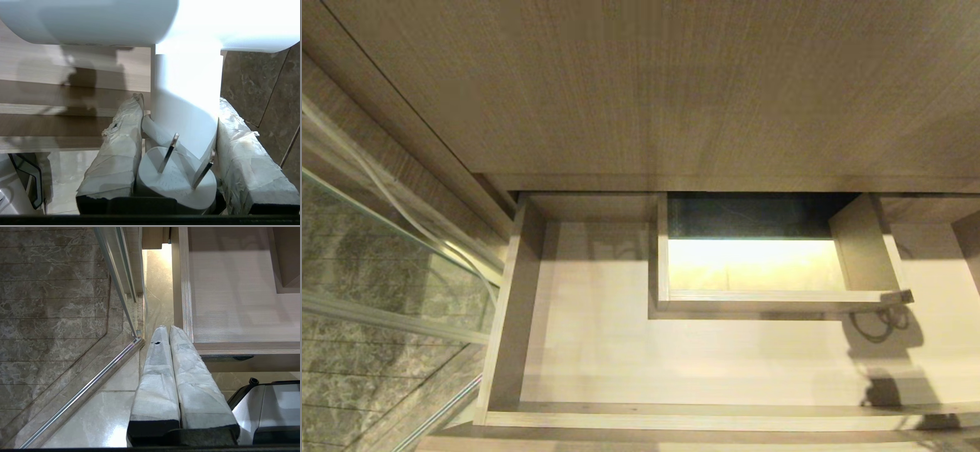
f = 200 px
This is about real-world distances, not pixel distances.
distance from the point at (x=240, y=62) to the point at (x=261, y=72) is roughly 0.074 m
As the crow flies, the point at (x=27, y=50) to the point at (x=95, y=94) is 0.173 m.
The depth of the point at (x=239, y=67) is 0.511 m.
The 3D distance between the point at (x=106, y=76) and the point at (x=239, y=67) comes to 0.341 m.
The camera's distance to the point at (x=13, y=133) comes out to 0.300 m.
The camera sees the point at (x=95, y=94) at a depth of 0.458 m.
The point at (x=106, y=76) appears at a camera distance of 0.493 m.
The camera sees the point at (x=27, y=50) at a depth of 0.448 m.
